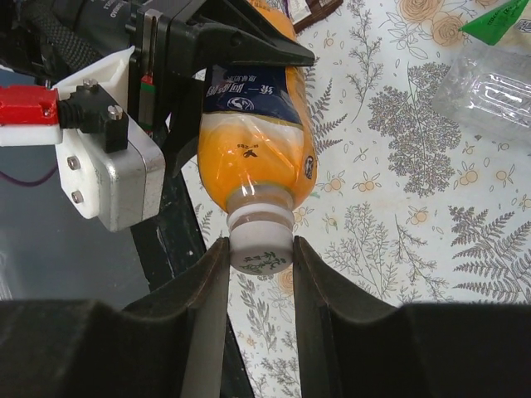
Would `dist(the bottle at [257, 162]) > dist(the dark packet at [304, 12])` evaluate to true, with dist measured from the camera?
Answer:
no
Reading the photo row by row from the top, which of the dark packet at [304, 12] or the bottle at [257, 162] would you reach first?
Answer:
the dark packet
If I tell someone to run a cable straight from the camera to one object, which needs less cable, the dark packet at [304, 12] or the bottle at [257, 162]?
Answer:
the bottle
